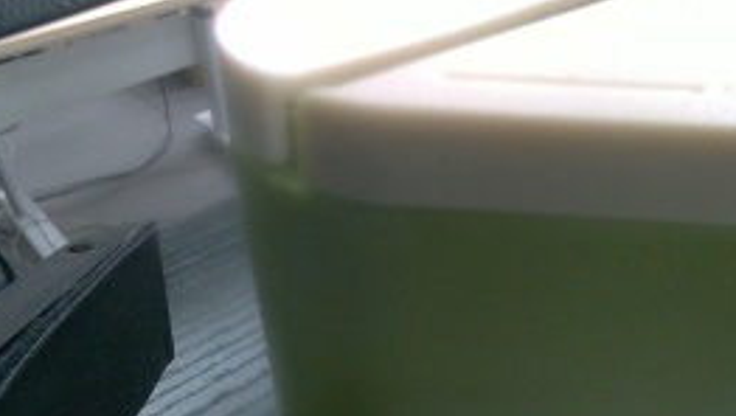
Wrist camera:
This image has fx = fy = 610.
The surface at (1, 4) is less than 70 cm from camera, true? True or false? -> false
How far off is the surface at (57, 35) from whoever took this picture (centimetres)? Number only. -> 103.1
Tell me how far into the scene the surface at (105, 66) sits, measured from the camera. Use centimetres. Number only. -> 154.6
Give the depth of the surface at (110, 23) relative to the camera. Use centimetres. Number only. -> 107.6
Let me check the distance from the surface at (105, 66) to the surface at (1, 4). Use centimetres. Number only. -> 47.3
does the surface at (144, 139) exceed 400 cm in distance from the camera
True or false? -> false
